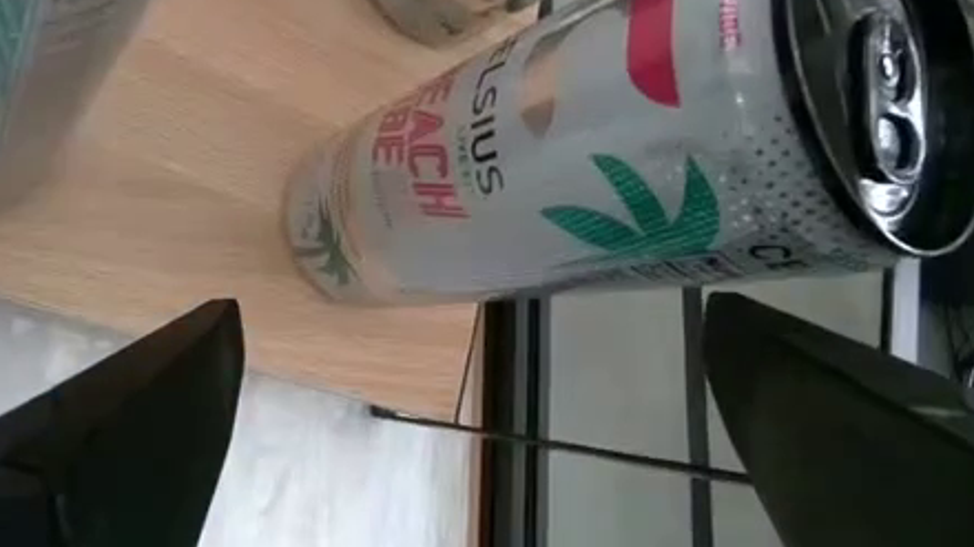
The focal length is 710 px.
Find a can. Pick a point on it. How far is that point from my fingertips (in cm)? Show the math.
Where the fingertips would meet: at (469, 340), depth ≈ 10.9 cm
Can: at (722, 129), depth ≈ 10.0 cm
Ahead = object depth - fingertip depth = 10.0 - 10.9 = -0.9 cm
Right of the fingertips ≈ 3.5 cm
Down from the fingertips ≈ -3.1 cm
Distance = √(ahead² + right² + down²) = √((-0.9)² + 3.5² + (-3.1)²) = 4.8 cm
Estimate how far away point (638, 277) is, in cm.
12.5
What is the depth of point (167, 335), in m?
0.089
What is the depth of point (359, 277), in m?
0.194
